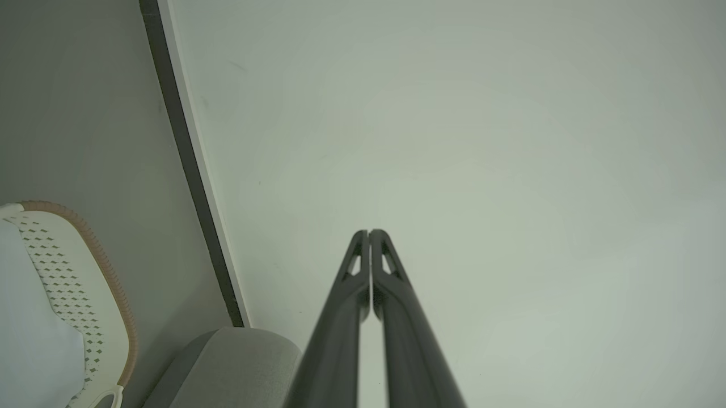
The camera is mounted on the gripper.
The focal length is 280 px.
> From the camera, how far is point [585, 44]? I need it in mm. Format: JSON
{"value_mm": 553}
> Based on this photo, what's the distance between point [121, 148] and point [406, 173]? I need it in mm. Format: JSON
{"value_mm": 618}
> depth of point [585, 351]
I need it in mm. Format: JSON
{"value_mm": 981}
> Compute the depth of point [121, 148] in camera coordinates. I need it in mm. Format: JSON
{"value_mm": 531}
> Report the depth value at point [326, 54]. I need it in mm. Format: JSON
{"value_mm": 587}
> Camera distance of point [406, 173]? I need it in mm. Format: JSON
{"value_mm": 706}
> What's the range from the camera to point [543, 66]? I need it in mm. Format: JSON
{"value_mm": 579}
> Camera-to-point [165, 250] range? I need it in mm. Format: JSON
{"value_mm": 660}
